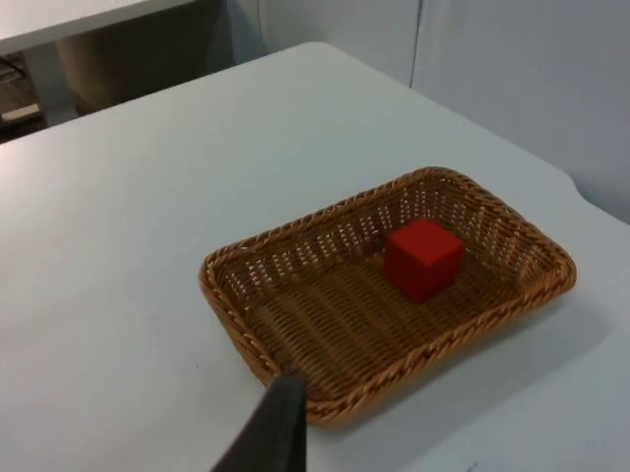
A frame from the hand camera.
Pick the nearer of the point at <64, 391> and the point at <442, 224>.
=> The point at <64, 391> sits closer.
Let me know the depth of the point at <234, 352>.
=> Maybe 518 millimetres.
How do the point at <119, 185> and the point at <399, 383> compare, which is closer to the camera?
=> It looks like the point at <399, 383> is nearer.
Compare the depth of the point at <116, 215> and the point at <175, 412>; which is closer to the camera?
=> The point at <175, 412>, by the look of it.
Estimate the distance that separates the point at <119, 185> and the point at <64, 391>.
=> I get 273 millimetres.
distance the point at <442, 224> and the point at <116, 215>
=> Roughly 344 millimetres in a straight line.
